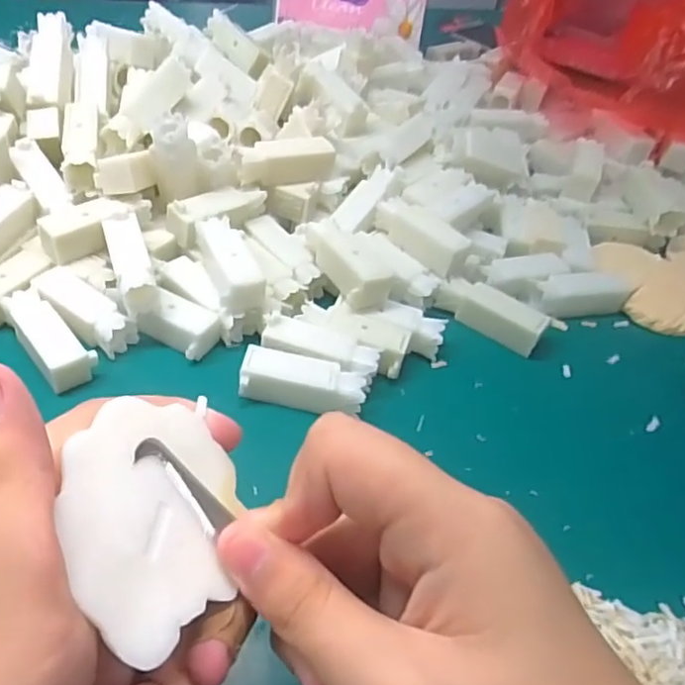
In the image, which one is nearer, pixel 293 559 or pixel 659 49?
pixel 293 559

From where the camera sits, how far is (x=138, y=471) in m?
0.157

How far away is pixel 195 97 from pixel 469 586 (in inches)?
13.85

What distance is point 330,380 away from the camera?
309mm

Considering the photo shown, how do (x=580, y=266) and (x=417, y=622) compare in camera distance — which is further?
(x=580, y=266)

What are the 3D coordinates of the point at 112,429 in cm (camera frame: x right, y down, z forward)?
(-6.0, 2.3, 15.6)

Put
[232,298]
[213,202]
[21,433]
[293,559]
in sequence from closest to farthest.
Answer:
1. [21,433]
2. [293,559]
3. [232,298]
4. [213,202]

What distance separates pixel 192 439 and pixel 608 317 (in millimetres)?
316

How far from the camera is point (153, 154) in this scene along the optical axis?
0.354 metres

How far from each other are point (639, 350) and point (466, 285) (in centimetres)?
10.9

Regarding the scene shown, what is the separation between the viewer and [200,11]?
1915 mm

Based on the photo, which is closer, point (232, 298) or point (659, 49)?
point (232, 298)

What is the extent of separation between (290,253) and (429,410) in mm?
122

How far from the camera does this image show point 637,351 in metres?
0.394

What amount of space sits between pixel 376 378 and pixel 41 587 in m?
0.236

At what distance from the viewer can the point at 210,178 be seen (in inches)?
14.70

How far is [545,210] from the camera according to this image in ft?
1.531

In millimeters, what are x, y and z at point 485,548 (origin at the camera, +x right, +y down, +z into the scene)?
(31, 46, 142)

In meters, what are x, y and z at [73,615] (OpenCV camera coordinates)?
(-0.057, 0.058, 0.125)

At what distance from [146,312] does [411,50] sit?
0.432 metres

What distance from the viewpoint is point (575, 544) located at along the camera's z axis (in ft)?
0.939

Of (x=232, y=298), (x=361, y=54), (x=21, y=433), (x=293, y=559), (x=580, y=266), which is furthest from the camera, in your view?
(x=361, y=54)

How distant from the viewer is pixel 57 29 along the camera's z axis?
0.378m
